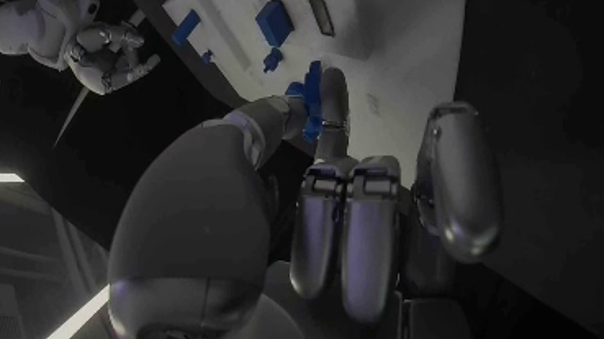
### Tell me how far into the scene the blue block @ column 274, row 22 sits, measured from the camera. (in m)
0.139 m

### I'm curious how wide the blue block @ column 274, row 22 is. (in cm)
2.1 cm

